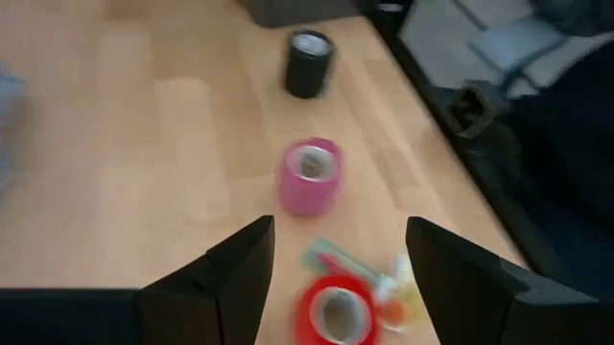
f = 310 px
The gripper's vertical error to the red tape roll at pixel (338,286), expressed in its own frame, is 3 inches down.
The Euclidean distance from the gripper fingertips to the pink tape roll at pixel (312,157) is 5 inches.
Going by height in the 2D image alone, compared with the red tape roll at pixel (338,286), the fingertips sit higher.
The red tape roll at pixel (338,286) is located 4 inches from the end effector's fingertips.
